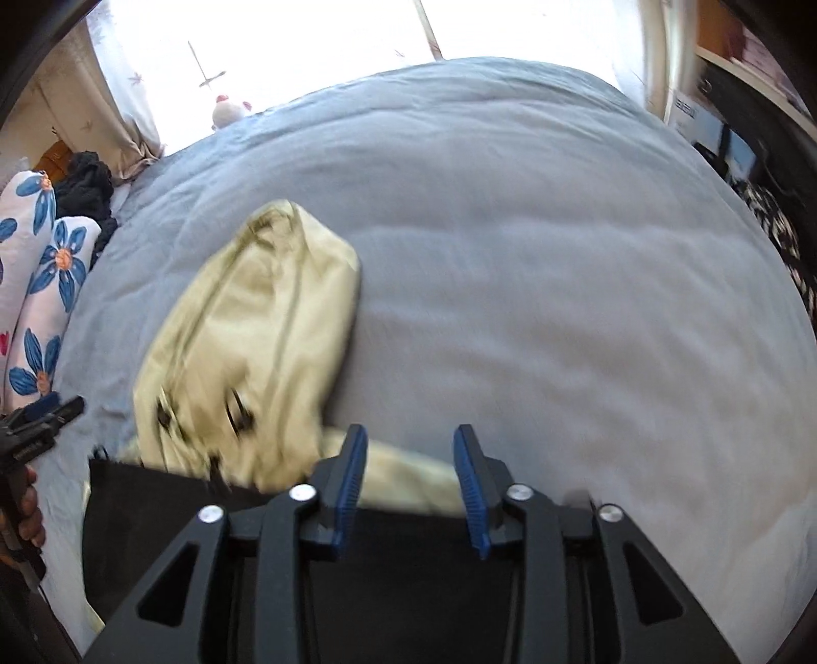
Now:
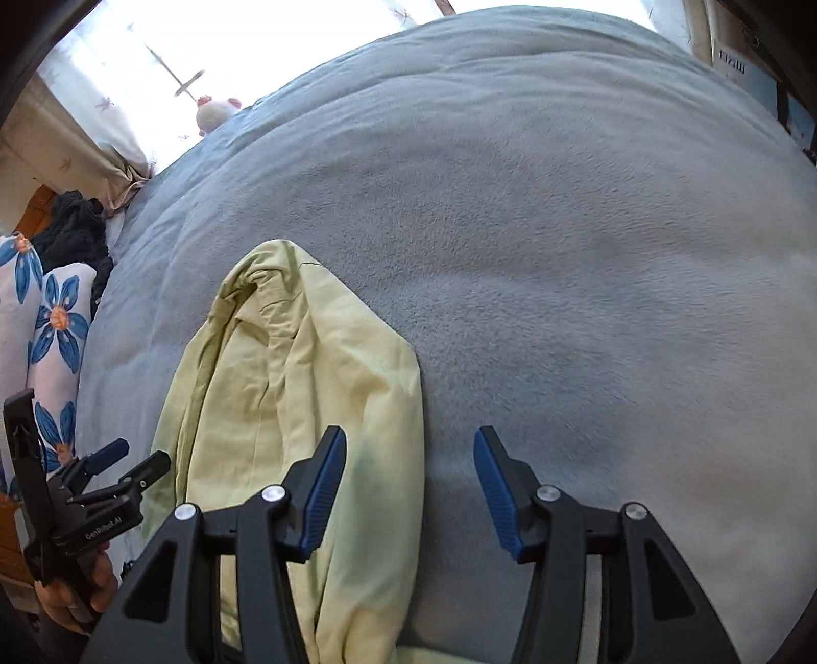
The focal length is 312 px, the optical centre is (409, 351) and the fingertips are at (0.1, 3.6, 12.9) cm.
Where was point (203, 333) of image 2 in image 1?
[227, 250]
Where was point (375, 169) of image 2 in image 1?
[353, 171]
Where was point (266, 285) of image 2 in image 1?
[279, 223]
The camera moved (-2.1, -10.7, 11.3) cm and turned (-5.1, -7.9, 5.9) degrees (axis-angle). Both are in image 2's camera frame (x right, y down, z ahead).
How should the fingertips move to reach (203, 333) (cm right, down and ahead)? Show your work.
In image 1: (227, 250)
Lens distortion: too large to triangulate
Depth ≈ 19.1 cm
Right of the camera ≈ -14.9 cm
Down from the camera ≈ -1.3 cm
From the fingertips = (right, down, depth) - fingertips = (-14.9, -1.3, 19.1) - (0.1, 3.6, 12.9) = (-15.0, -4.9, 6.2) cm
Between the fingers? no
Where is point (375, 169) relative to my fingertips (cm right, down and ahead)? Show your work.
In image 1: (353, 171)
Lens distortion: too large to triangulate
Depth ≈ 21.4 cm
Right of the camera ≈ -2.7 cm
Down from the camera ≈ -14.2 cm
From the fingertips = (right, down, depth) - fingertips = (-2.7, -14.2, 21.4) - (0.1, 3.6, 12.9) = (-2.8, -17.8, 8.5) cm
Between the fingers? no
